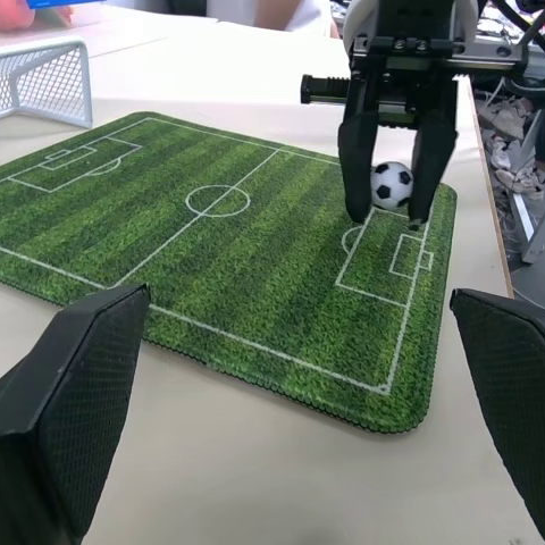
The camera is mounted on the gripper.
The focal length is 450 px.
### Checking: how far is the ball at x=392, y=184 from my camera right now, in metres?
0.22m.

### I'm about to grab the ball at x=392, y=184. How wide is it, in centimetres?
2cm.

